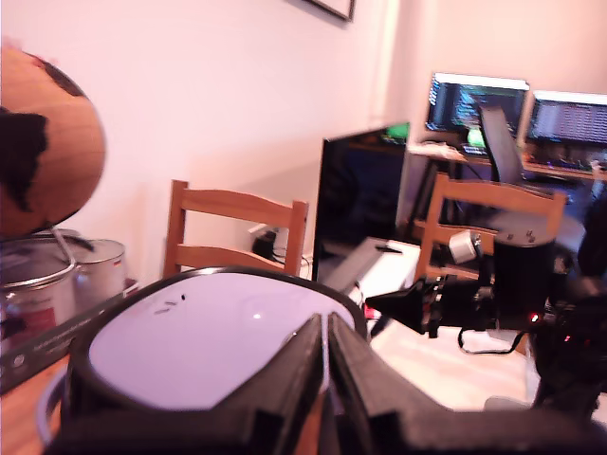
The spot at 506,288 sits 45.8 centimeters from the camera.
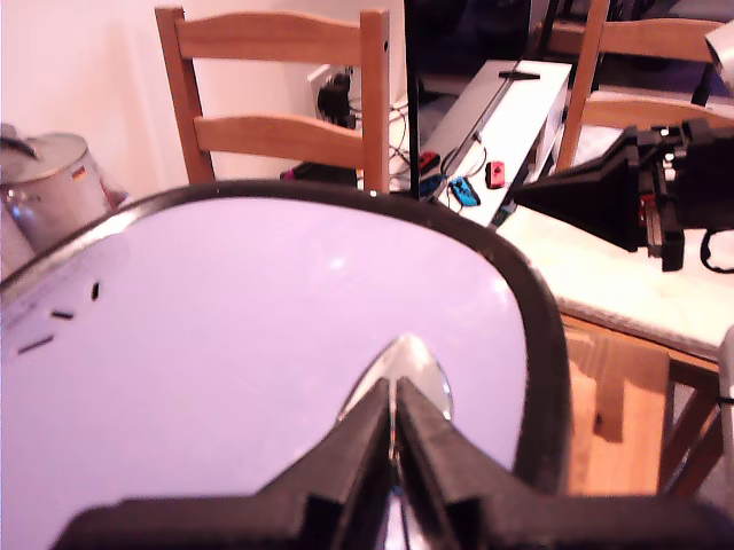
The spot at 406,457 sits 10.7 centimeters from the camera.
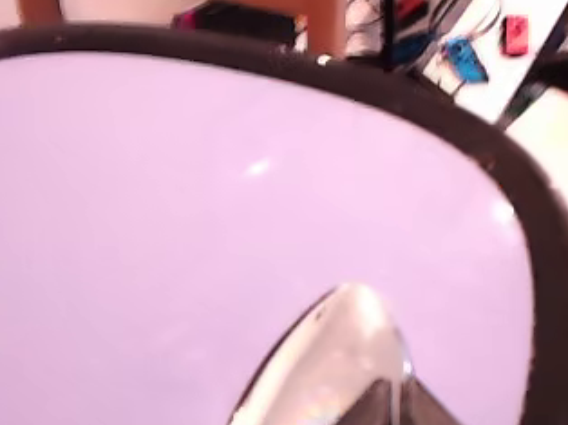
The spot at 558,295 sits 14.5 centimeters from the camera.
